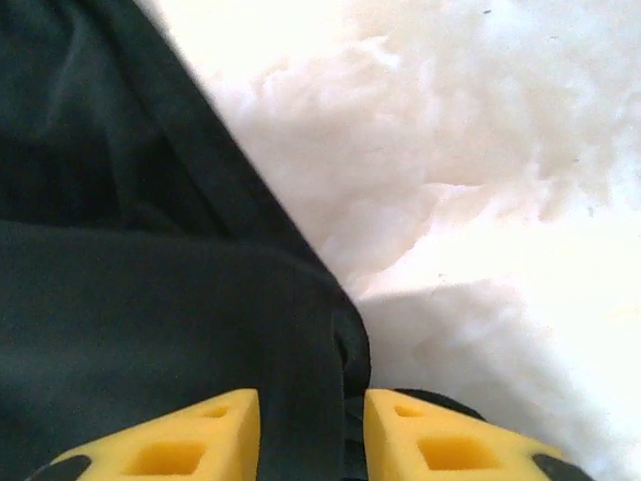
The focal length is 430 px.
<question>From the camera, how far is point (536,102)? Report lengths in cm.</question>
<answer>17.3 cm.</answer>
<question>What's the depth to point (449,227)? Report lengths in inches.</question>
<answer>7.0 in.</answer>
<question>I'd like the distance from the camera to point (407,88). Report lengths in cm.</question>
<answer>18.0 cm.</answer>
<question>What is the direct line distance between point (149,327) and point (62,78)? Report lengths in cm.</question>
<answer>11.0 cm.</answer>
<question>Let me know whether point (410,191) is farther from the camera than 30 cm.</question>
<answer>No.</answer>
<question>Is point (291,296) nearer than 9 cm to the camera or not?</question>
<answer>No.</answer>
